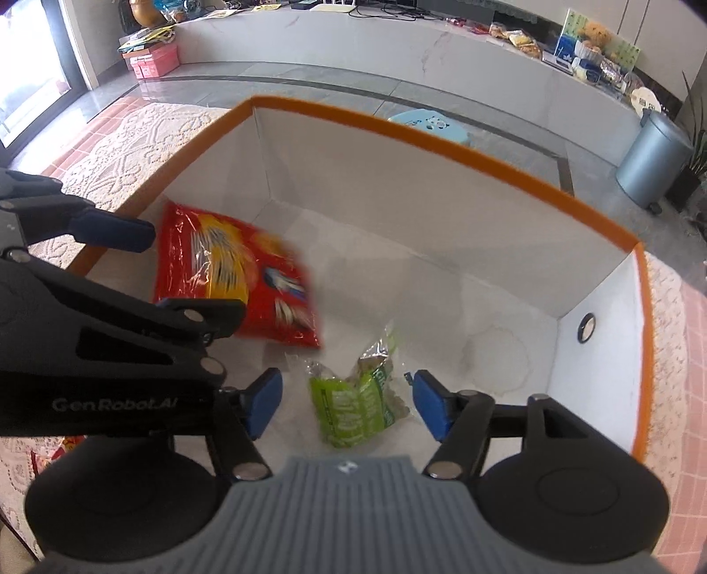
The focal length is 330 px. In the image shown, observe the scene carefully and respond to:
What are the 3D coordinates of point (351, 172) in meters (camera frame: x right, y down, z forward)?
(0.001, -0.090, 0.227)

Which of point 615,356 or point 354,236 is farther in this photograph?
point 354,236

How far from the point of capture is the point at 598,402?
0.14 m

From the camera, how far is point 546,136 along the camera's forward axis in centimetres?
112.3

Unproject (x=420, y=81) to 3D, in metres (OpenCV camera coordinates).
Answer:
(0.318, -0.979, 1.235)

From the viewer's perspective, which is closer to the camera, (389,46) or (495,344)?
(495,344)

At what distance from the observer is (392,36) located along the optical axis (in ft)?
3.56

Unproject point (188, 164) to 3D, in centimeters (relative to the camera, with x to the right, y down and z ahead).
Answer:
(-10.6, -8.7, 18.5)

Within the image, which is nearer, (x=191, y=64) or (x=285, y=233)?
(x=285, y=233)

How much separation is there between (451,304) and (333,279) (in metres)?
0.10

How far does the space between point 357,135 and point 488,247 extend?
0.397ft

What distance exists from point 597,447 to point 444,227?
0.20 metres

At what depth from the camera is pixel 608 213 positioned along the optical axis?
0.93 m

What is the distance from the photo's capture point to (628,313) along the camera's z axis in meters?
0.14

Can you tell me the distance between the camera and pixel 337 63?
129.1cm

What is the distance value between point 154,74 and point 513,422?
2.26 m

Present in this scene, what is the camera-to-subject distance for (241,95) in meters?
1.22

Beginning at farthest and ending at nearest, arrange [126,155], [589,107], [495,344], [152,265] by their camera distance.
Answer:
1. [589,107]
2. [126,155]
3. [495,344]
4. [152,265]

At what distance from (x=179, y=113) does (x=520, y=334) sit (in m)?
0.55

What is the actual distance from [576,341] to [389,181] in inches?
7.08

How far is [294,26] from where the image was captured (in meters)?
1.16

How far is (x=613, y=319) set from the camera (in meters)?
0.16

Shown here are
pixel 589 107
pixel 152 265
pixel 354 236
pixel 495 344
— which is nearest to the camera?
pixel 152 265
